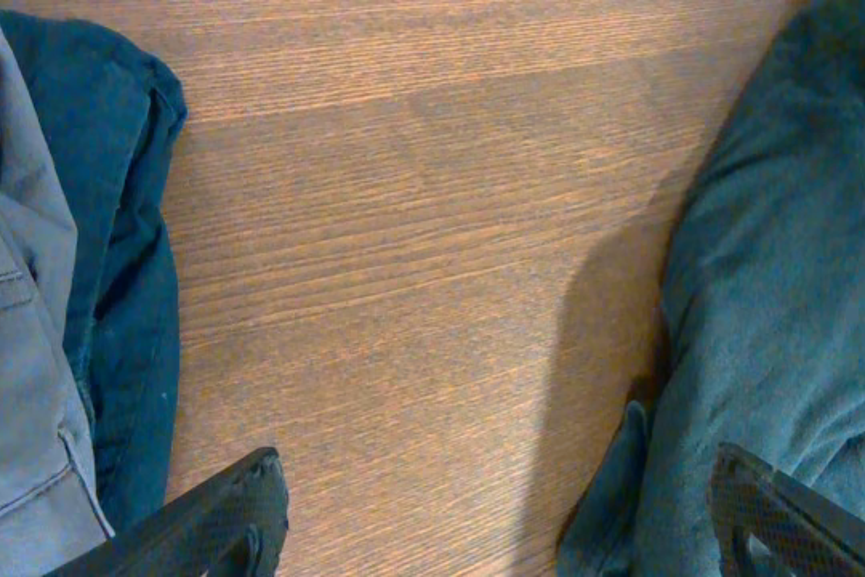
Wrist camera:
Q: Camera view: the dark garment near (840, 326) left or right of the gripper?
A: Right
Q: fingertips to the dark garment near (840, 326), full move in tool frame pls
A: 17.5 centimeters to the right, then 6.2 centimeters down, then 16.1 centimeters forward
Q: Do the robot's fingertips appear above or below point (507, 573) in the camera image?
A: Above
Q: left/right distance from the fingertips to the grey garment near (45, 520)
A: 12.9 centimeters to the left
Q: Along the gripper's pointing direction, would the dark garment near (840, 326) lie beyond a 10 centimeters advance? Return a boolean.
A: True
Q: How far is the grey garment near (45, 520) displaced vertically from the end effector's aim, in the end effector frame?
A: 5.1 centimeters down
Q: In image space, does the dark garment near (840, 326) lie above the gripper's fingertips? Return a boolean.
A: True
